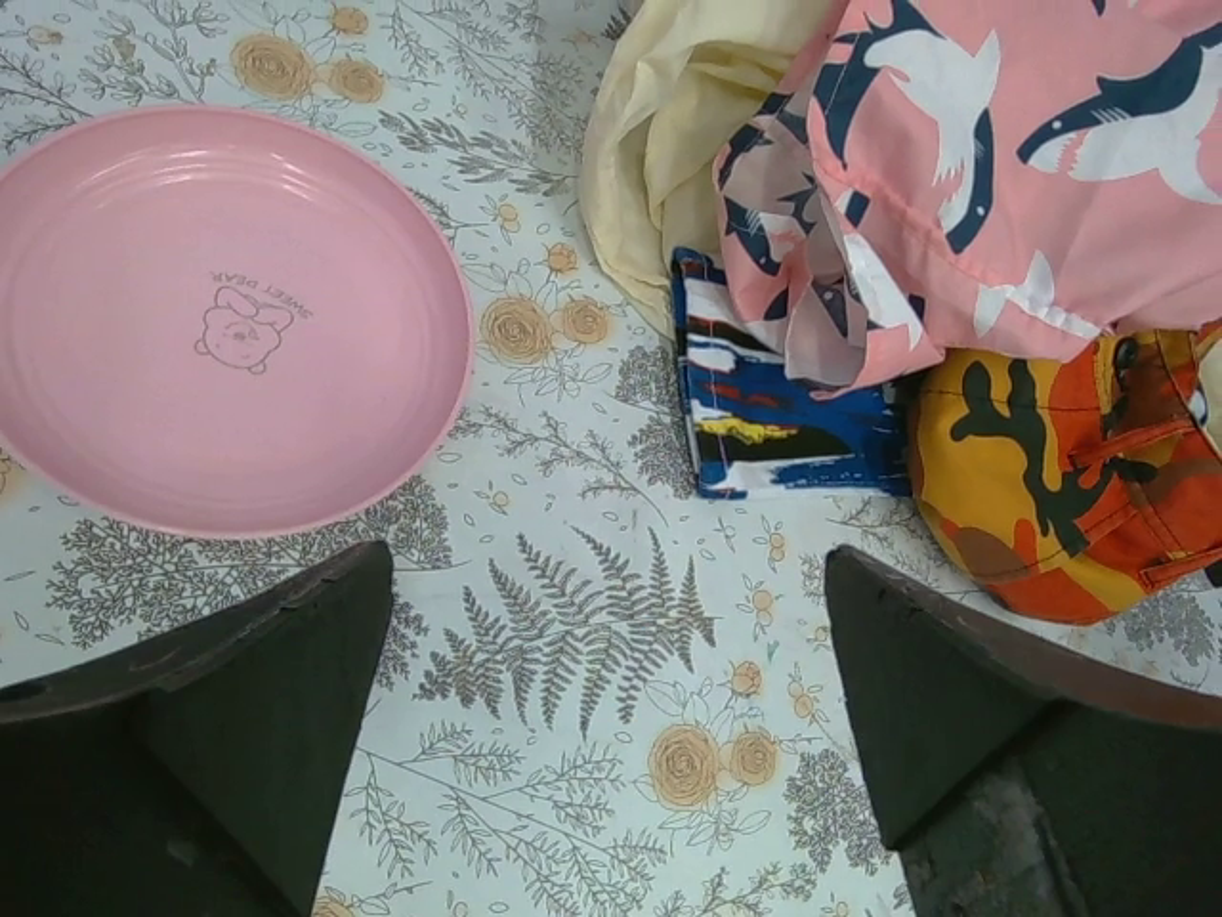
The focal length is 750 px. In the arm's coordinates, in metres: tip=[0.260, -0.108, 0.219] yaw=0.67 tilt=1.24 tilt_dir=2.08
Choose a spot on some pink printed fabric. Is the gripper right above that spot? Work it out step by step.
Pink printed fabric: at (1003, 163)
Going straight down, the gripper lands at: (414, 649)
Offset right in the picture ≈ 0.240 m
Offset up in the picture ≈ 0.235 m
Picture right, in the arm's axes = (cos(yaw), sin(yaw)) = (cos(0.67), sin(0.67)) = (0.784, 0.621)
Picture up, in the arm's axes = (-sin(yaw), cos(yaw)) = (-0.621, 0.784)
Move = offset right × picture right + offset up × picture up = 0.240 × (0.784, 0.621) + 0.235 × (-0.621, 0.784) = (0.042, 0.333) m
Target = tip + move = (0.260, -0.108) + (0.042, 0.333) = (0.302, 0.225) m
Length of the move = √(0.042² + 0.333²) = 0.336 m
Lined up (within 0.02 m)? 0.336 ≥ 0.02, so no
